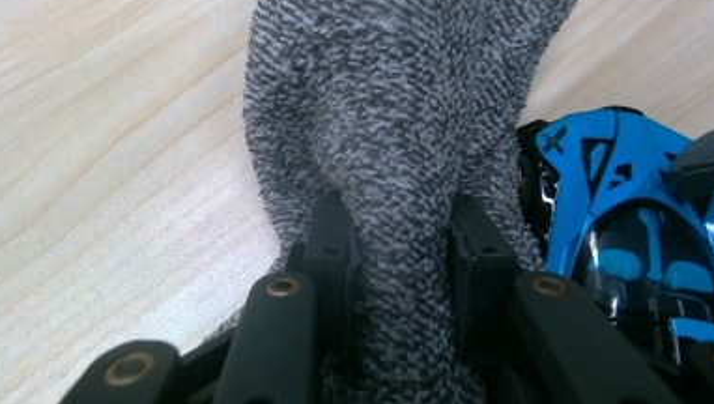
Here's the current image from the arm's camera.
Quick sanity check: the grey terry cloth at x=399, y=111 more than 160 mm out from the camera? (Y/N)
Answer: N
How far away does pixel x=187, y=70 sit from the point where this was shot (millimetres)?
Answer: ~127 mm
Give me the depth of pixel x=604, y=290. (in millimetres)
Answer: ~97 mm
is pixel x=344, y=386 nearer to camera compared to pixel x=85, y=75
(Y/N)
Answer: Y
Please tell me the depth of pixel x=438, y=176 as seen from the camera. (in millimetres)
Answer: ~73 mm
